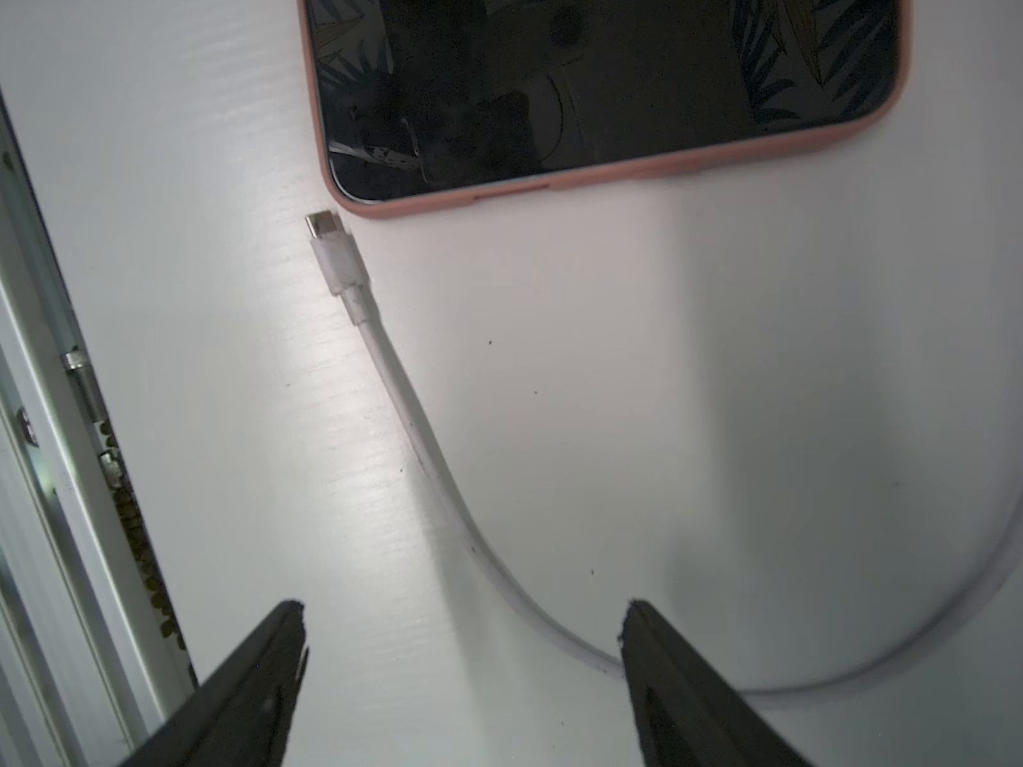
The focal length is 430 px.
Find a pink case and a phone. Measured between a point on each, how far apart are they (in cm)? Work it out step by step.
Pink case: at (805, 139), depth ≈ 10.8 cm
Phone: at (473, 100), depth ≈ 11.5 cm
Gap in the image plane ≈ 8.5 cm
Depth gap = 11.5 - 10.8 = 0.7 cm
Total distance = √(gap in the image plane² + depth gap²) = √(8.5² + 0.7²) = 8.5 cm
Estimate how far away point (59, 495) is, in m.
0.154
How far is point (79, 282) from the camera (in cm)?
14.4
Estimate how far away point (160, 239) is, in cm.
13.9
